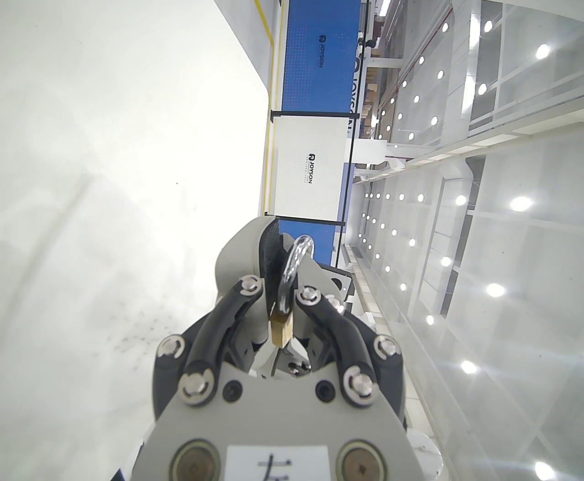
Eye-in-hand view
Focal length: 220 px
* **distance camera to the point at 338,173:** 2.68 m
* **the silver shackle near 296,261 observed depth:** 0.11 m
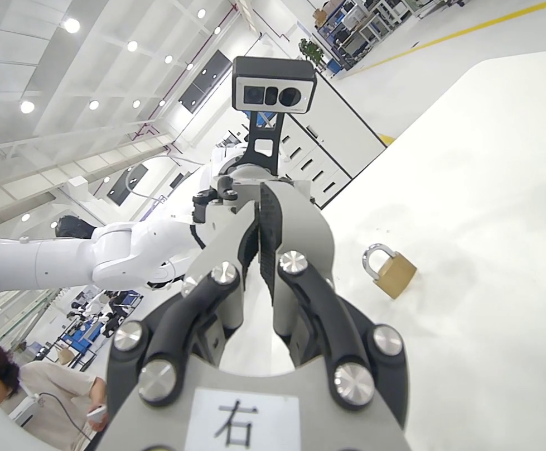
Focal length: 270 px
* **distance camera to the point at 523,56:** 0.40 m
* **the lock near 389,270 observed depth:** 0.31 m
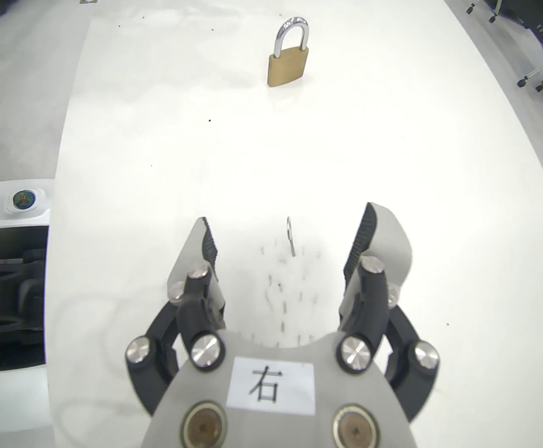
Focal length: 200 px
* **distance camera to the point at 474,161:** 0.23 m
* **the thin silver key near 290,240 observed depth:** 0.17 m
